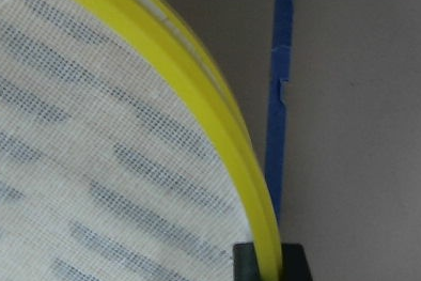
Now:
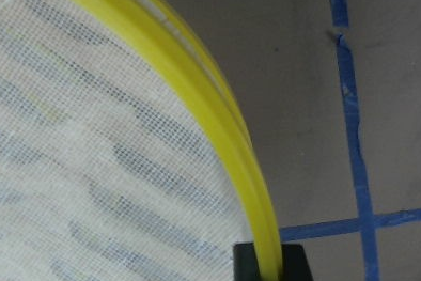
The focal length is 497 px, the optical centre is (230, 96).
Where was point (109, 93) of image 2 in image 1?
moved
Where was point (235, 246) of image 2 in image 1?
moved
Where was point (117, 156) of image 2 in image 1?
moved
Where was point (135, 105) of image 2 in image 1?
moved
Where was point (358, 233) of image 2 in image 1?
out of view
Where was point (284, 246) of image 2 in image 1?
on the gripper
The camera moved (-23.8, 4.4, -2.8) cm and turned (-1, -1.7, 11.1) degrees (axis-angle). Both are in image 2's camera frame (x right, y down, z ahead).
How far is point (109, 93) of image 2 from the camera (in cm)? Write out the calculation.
In image 1: it moved, so can't triangulate
Depth by eye ≈ 15.6 cm
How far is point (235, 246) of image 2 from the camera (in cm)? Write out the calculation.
In image 1: it moved, so can't triangulate
Depth by eye ≈ 15.7 cm
